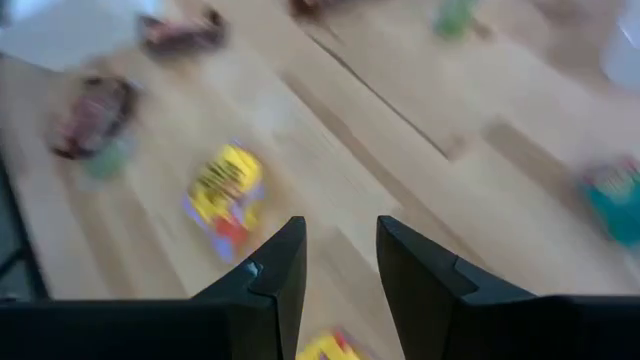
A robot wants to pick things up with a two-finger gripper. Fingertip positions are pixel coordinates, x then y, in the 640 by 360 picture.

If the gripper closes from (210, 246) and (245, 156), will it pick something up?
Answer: No

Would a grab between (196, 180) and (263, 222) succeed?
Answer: Yes

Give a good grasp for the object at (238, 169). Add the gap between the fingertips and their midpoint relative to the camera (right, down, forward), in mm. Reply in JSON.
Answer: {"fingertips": [[197, 175], [261, 240]], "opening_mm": 88, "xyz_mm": [-76, 23, 269]}

